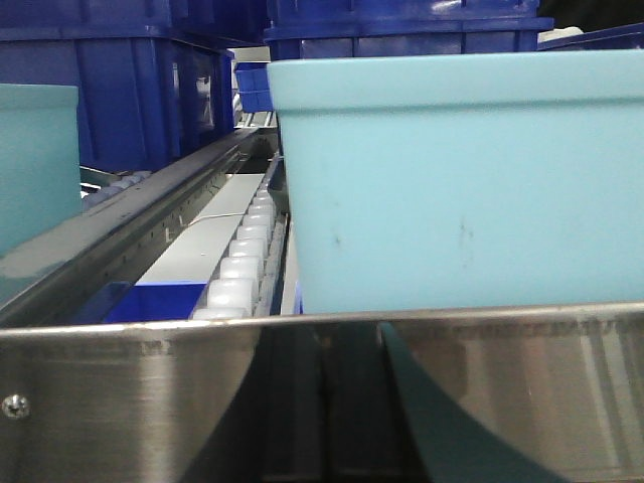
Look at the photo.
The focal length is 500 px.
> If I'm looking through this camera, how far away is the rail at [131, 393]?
19.8 centimeters
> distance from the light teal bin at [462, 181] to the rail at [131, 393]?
16.0 centimeters
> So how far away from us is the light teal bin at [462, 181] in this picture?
21.0 centimeters
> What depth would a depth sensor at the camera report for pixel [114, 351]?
19.6 centimeters
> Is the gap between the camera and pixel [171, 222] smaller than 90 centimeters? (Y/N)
Y
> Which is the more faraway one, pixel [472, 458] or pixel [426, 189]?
Pixel [426, 189]
